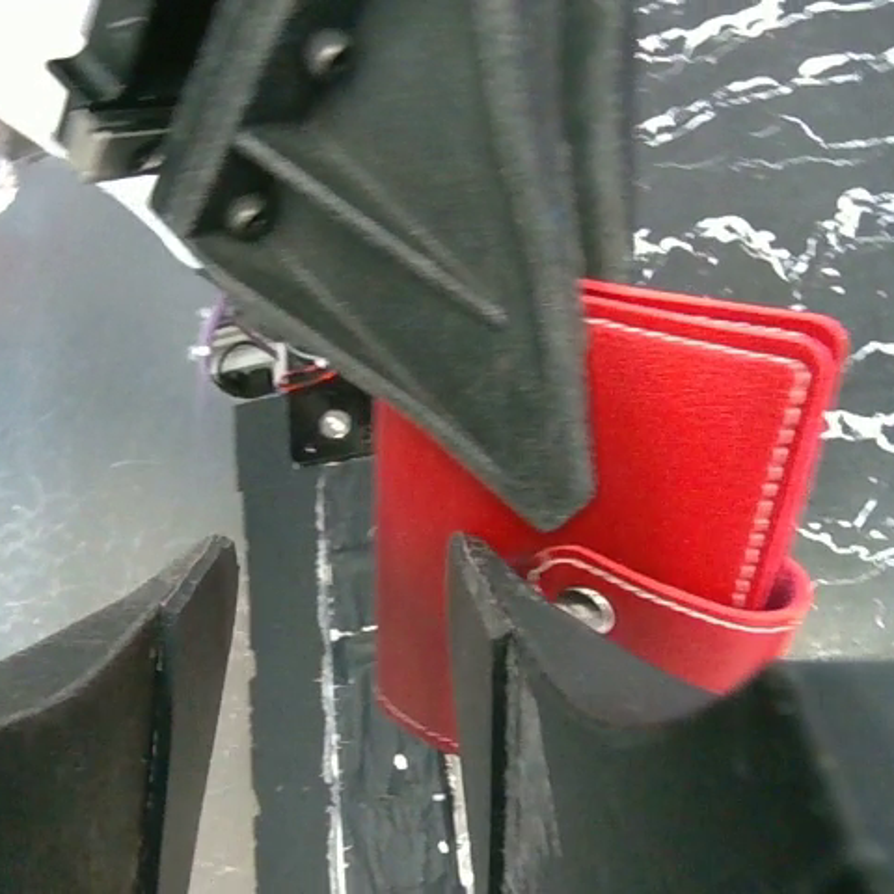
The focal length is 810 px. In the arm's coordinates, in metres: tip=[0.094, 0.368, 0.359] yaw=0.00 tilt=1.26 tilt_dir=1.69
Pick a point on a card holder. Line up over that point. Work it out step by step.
Card holder: at (665, 563)
Spot straight below the gripper: (375, 574)
Gap right in the image: about 0.057 m
Gap up in the image: about -0.007 m
Image right, in the arm's axes = (cos(yaw), sin(yaw)) = (cos(0.00), sin(0.00)) = (1.000, 0.000)
Image up, in the arm's axes = (-sin(yaw), cos(yaw)) = (0.000, 1.000)
Move = gap right * image right + gap up * image up = 0.057 * (1.000, 0.000) + (-0.007) * (0.000, 1.000) = (0.057, -0.007) m
New position = tip + move = (0.094, 0.368) + (0.057, -0.007) = (0.151, 0.361) m
Distance to move = sqrt(0.057^2 + (-0.007)^2) = 0.057 m
Lined up already (within 0.02 m)? 0.057 >= 0.02, so no
